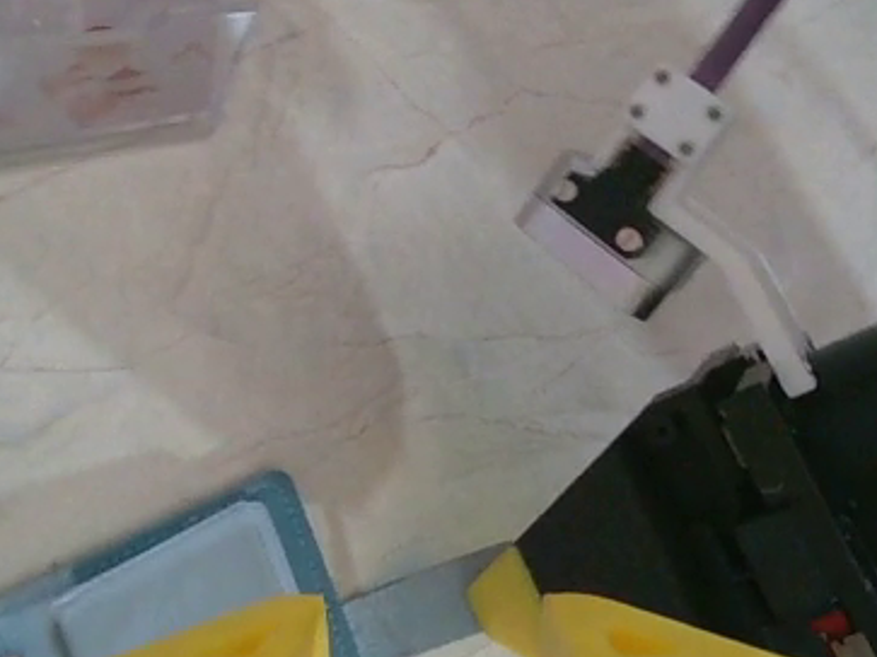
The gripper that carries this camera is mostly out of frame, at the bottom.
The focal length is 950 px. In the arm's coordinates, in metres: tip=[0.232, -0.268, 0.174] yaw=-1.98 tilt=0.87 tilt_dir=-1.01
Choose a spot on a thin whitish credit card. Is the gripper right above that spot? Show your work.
Thin whitish credit card: at (1, 10)
Going straight down, the gripper lands at: (59, 566)
Offset right in the image: about -0.029 m
Offset up in the image: about 0.115 m
Image right, in the arm's axes = (cos(yaw), sin(yaw)) = (cos(-1.98), sin(-1.98)) = (-0.398, -0.917)
Image up, in the arm's axes = (-sin(yaw), cos(yaw)) = (0.917, -0.398)
Move = offset right * image right + offset up * image up = -0.029 * (-0.398, -0.917) + 0.115 * (0.917, -0.398) = (0.117, -0.019) m
New position = tip + move = (0.232, -0.268) + (0.117, -0.019) = (0.349, -0.287) m
Distance to move = sqrt(0.117^2 + (-0.019)^2) = 0.119 m
Lined up (within 0.02 m)? 0.119 >= 0.02, so no
